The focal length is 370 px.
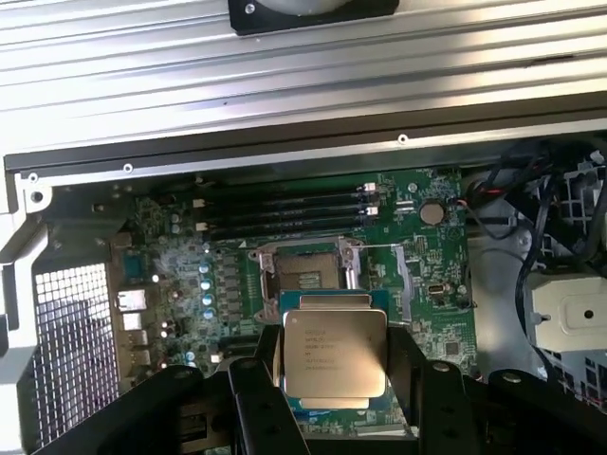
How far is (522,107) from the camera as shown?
0.177 meters

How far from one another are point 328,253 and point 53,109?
1.023 feet

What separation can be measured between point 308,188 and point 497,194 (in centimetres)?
16.9

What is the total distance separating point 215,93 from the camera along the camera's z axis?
362 millimetres

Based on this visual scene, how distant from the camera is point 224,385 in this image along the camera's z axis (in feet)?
0.348

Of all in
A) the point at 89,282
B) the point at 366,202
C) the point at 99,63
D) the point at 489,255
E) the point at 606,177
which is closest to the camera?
the point at 606,177

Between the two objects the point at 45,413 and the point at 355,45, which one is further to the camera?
the point at 355,45

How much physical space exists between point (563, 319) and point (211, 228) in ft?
0.905

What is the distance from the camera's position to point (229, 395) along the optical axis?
0.331ft

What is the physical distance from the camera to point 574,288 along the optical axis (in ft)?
0.801

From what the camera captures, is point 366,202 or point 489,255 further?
point 489,255

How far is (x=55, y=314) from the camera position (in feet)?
0.751

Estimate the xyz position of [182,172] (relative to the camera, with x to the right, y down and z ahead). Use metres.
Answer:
(-0.059, -0.029, 0.183)

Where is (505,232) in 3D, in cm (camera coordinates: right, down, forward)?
(18.6, 0.1, 34.1)

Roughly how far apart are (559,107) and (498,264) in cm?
19.5

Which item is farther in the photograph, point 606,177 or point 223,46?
point 223,46

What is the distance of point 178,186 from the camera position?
0.315 metres

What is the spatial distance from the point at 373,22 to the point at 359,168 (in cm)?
15.0

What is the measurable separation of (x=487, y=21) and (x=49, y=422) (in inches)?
18.15

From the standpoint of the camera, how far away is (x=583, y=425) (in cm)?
8.0

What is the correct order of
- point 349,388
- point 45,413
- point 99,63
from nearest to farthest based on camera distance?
point 349,388 → point 45,413 → point 99,63

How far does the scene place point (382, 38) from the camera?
13.84 inches

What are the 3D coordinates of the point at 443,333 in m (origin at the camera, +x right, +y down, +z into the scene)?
(0.125, 0.090, 0.330)
